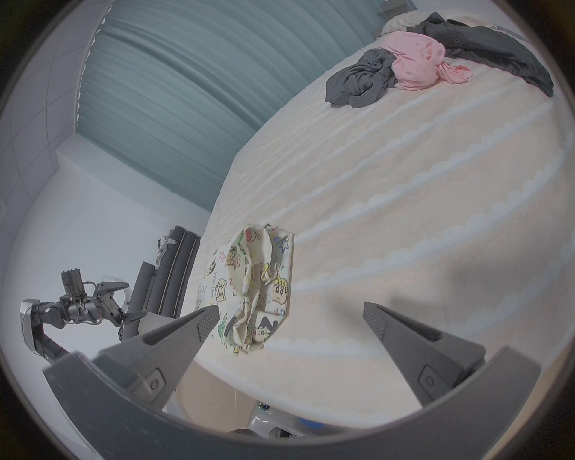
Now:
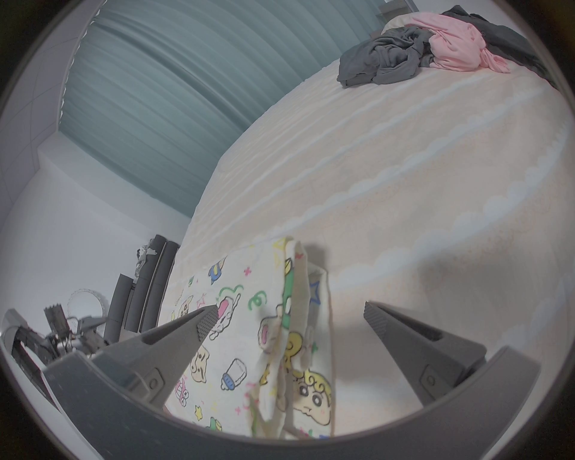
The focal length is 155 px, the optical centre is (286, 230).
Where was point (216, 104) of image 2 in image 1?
[229, 107]
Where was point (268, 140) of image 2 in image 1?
[274, 148]
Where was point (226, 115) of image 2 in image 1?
[240, 117]
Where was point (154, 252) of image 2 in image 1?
[175, 242]
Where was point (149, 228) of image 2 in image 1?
[169, 220]
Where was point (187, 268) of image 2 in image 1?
[212, 247]
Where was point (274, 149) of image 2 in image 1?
[278, 158]
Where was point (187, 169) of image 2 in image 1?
[204, 166]
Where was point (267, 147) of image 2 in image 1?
[273, 155]
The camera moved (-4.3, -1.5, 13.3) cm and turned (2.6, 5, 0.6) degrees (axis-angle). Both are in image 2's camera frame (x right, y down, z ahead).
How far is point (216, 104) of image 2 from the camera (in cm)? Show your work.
In image 1: (229, 107)
Lens distortion: too large to triangulate
Estimated depth ≈ 104.6 cm
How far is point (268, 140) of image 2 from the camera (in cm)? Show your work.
In image 1: (274, 148)
Lens distortion: too large to triangulate
Estimated depth ≈ 42.7 cm
